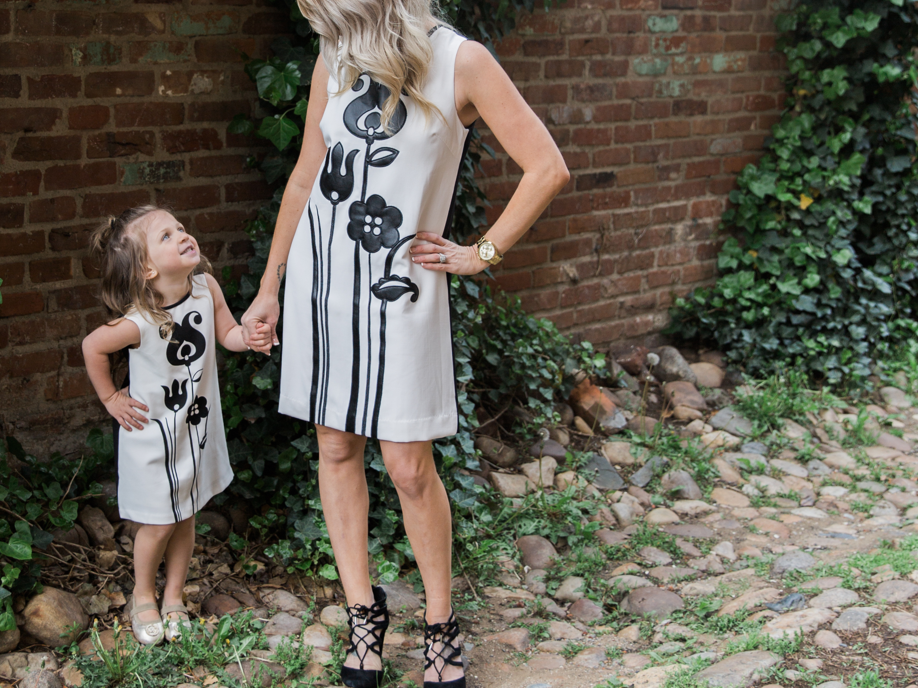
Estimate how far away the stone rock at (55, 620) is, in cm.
354.3
